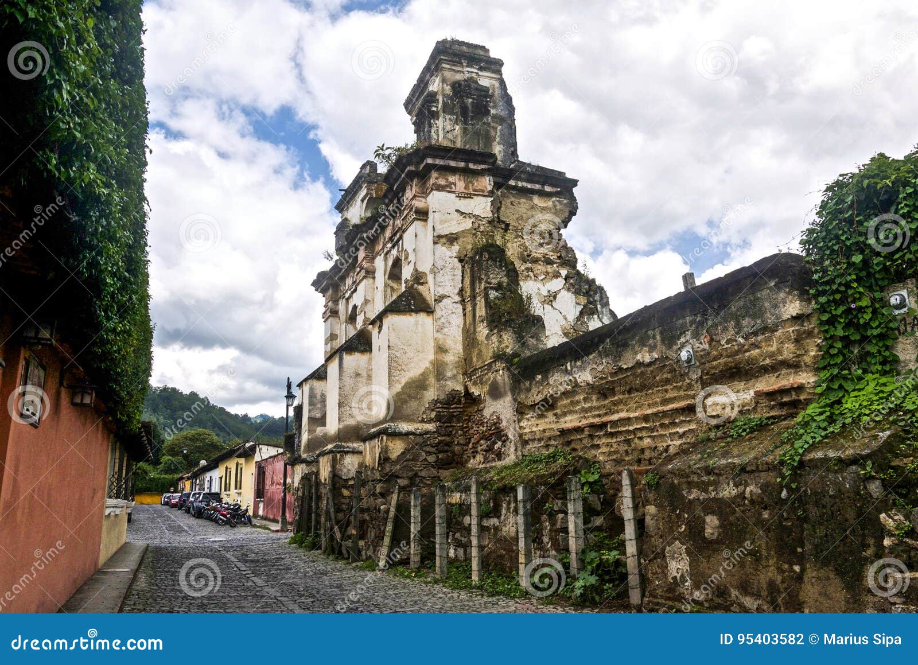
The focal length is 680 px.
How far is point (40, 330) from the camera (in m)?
4.707
